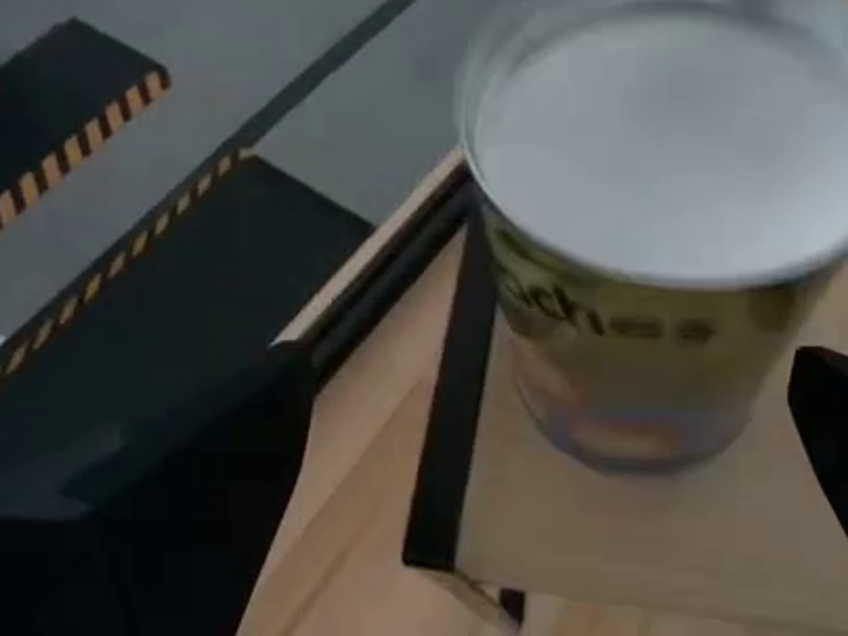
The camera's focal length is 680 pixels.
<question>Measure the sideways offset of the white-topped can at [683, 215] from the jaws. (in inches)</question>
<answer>right: 0.5</answer>
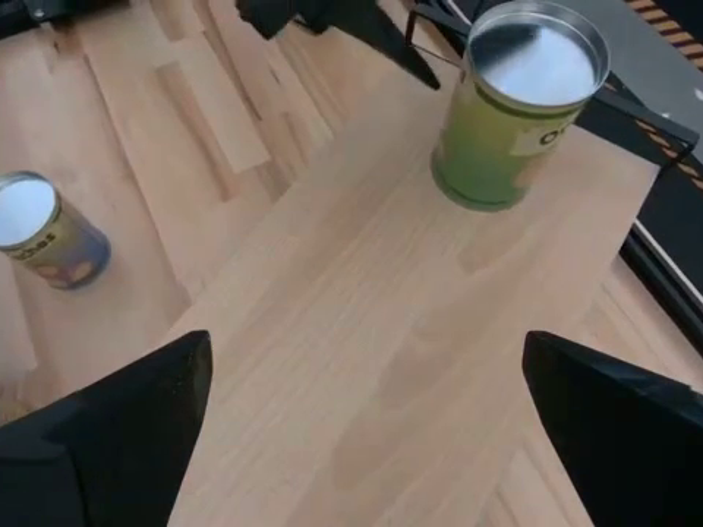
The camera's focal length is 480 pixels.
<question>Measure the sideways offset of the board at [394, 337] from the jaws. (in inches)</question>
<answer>right: 1.1</answer>
